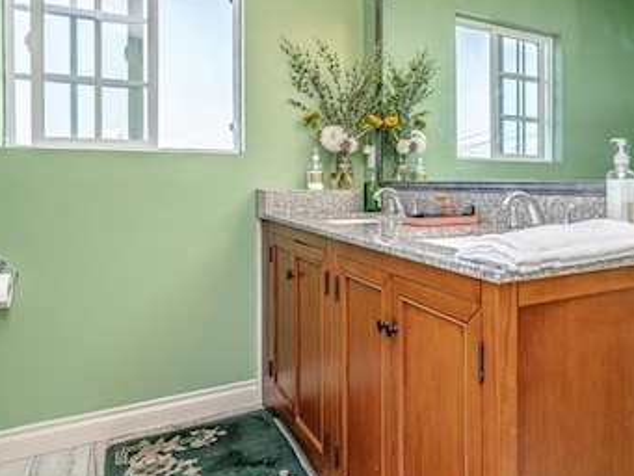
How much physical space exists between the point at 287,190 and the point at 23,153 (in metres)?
1.06

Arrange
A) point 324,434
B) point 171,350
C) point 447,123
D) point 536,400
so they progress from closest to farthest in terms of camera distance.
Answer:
1. point 536,400
2. point 324,434
3. point 447,123
4. point 171,350

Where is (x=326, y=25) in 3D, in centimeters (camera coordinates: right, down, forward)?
(6, -114, 264)

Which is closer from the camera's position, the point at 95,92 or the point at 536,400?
the point at 536,400

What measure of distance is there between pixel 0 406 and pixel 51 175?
91 cm

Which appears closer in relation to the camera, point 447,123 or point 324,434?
point 324,434

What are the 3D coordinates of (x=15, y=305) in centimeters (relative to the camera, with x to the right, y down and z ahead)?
(-115, 25, 231)

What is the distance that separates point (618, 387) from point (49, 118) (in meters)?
2.34

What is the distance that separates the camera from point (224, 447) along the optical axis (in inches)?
89.3

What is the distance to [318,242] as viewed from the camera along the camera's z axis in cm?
180

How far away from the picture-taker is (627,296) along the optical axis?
1.05 m

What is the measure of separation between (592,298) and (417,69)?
1.59 metres

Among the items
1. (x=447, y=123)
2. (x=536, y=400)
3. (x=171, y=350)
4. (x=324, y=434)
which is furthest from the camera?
(x=171, y=350)

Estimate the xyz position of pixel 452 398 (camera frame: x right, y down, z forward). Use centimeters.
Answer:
(29, 33, 108)

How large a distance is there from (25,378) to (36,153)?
0.90m

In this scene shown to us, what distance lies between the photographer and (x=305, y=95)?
2634 millimetres

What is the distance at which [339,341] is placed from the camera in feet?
5.37

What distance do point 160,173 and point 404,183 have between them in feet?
3.65

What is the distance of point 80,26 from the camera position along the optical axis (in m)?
2.35

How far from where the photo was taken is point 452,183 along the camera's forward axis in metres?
2.08

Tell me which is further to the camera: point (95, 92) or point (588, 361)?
point (95, 92)

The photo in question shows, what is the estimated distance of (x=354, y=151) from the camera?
2.69 m

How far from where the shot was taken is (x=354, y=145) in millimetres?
2590
